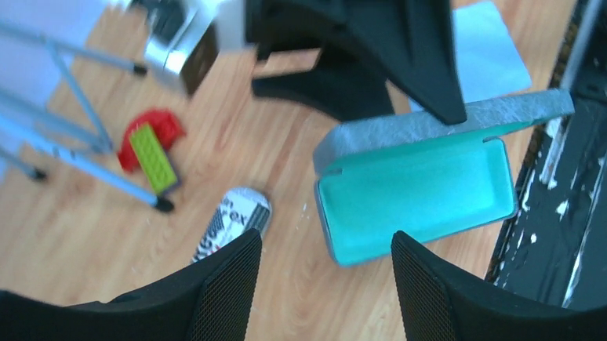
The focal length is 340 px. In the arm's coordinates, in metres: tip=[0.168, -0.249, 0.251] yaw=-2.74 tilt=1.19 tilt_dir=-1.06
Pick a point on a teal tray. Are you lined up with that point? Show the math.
Teal tray: pixel (416, 172)
Going straight down, the gripper lands at: (362, 260)
Gap right in the picture ≈ 0.042 m
Gap up in the picture ≈ 0.067 m
Picture right, in the arm's axes = (cos(yaw), sin(yaw)) = (cos(-2.74), sin(-2.74)) = (-0.920, -0.391)
Picture up, in the arm's axes = (-sin(yaw), cos(yaw)) = (0.391, -0.920)
Move = gap right × picture right + gap up × picture up = 0.042 × (-0.920, -0.391) + 0.067 × (0.391, -0.920) = (-0.012, -0.078) m
New position = tip + move = (0.168, -0.249) + (-0.012, -0.078) = (0.156, -0.327) m
Length of the move = √((-0.012)² + (-0.078)²) = 0.079 m
Lined up (within 0.02 m)? 0.079 ≥ 0.02, so no
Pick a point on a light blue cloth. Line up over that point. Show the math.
Light blue cloth: pixel (494, 76)
Going straight down, the gripper lands at: (362, 260)
Gap right in the picture ≈ 0.141 m
Gap up in the picture ≈ 0.228 m
Picture right, in the arm's axes = (cos(yaw), sin(yaw)) = (cos(-2.74), sin(-2.74)) = (-0.920, -0.391)
Picture up, in the arm's axes = (-sin(yaw), cos(yaw)) = (0.391, -0.920)
Move = gap right × picture right + gap up × picture up = 0.141 × (-0.920, -0.391) + 0.228 × (0.391, -0.920) = (-0.041, -0.265) m
New position = tip + move = (0.168, -0.249) + (-0.041, -0.265) = (0.127, -0.514) m
Length of the move = √((-0.041)² + (-0.265)²) = 0.268 m
Lined up before moving (within 0.02 m)? 0.268 ≥ 0.02, so no
